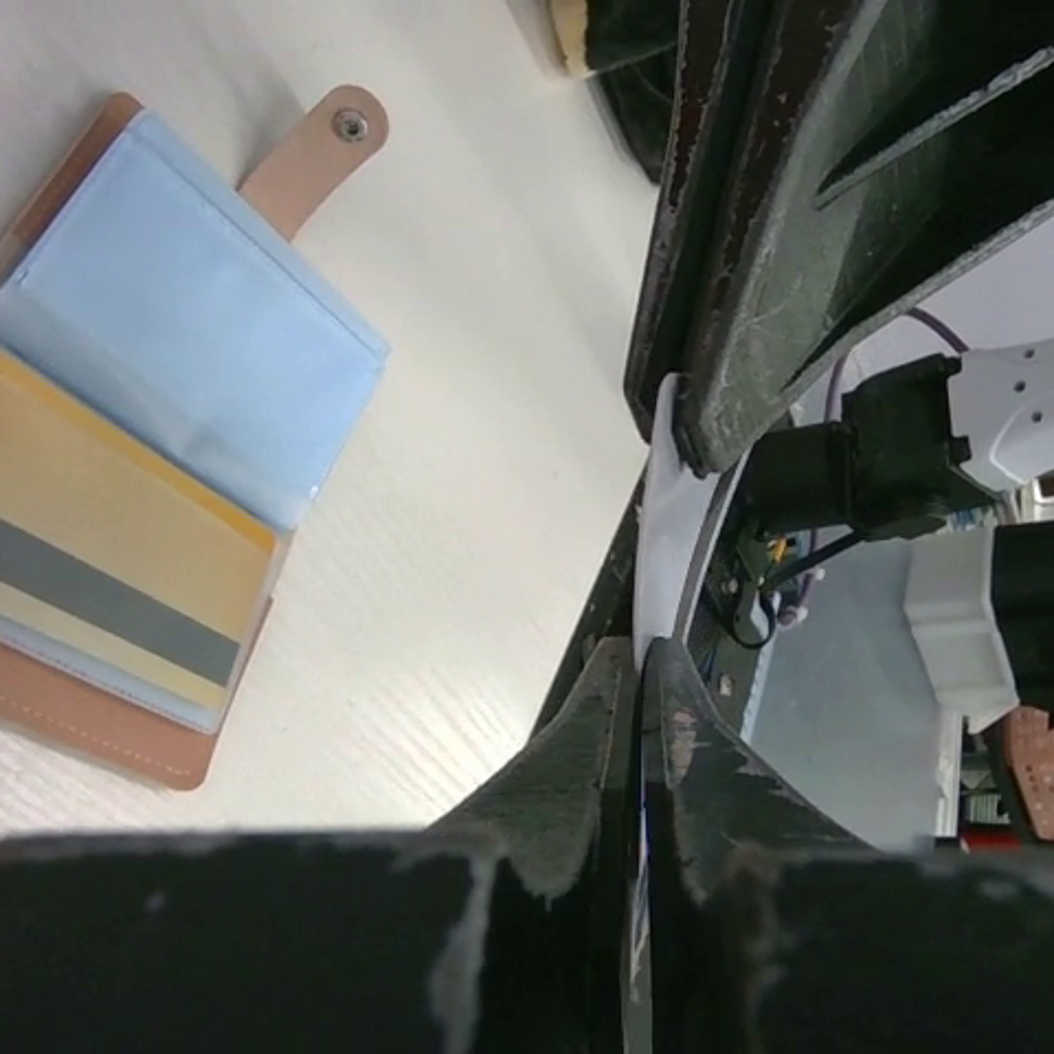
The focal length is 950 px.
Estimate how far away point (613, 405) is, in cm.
47.0
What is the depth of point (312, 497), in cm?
28.4
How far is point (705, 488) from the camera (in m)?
0.137
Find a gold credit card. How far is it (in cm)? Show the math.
Location: (51, 521)
Opposite edges: (44, 634), (133, 440)
Span in the image = sqrt((133 - 44)^2 + (634 - 440)^2) = 213 px
Real span: about 5.2 cm
Distance from the camera = focal length * real span / span in the image = 950 * 5.2 / 213 = 23.2 cm
